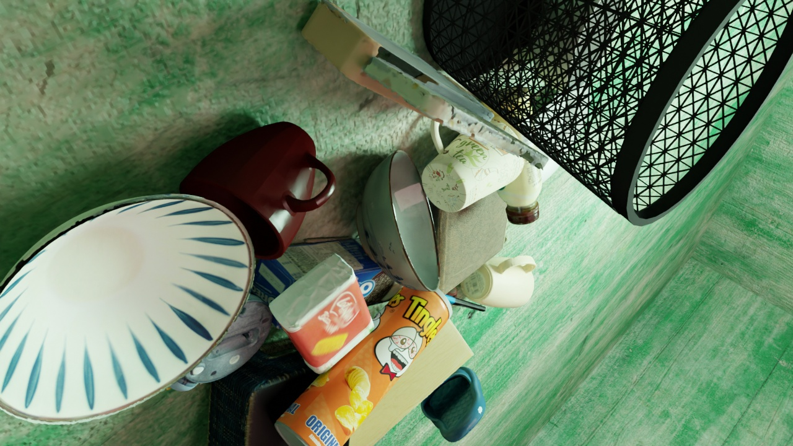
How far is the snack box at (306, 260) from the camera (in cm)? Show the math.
Edges: (253, 283), (398, 286)
Real span ≈ 15.5 cm
Apparent span = √((398 - 253)² + (286 - 283)²) = 145 px
Focal length ≈ 570 px
Distance from the camera = focal length × real span / apparent span = 570 × 15.5 / 145 = 60.9 cm
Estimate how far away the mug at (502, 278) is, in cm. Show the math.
Edges: (460, 284), (534, 284)
Real span ≈ 11.7 cm
Apparent span = 534 - 460 = 74 px
Distance from the camera = focal length × real span / apparent span = 570 × 11.7 / 74 = 90.1 cm
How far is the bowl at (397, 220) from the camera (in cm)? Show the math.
Edges: (399, 150), (415, 289)
Real span ≈ 14.3 cm
Apparent span = √((415 - 399)² + (289 - 150)²) = 140 px
Distance from the camera = focal length × real span / apparent span = 570 × 14.3 / 140 = 58.2 cm
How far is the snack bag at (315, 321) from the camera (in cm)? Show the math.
Edges: (290, 338), (359, 285)
Real span ≈ 8.1 cm
Apparent span = √((359 - 290)² + (338 - 285)²) = 87 px
Distance from the camera = focal length × real span / apparent span = 570 × 8.1 / 87 = 53.1 cm
